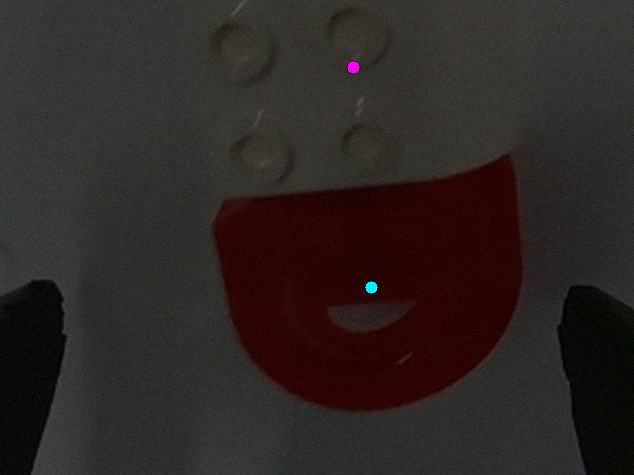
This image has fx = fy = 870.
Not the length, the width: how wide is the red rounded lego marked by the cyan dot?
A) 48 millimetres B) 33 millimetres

A

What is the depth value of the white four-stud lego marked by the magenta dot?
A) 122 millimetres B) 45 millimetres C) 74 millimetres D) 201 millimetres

A

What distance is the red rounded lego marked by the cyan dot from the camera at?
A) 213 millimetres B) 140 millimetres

B

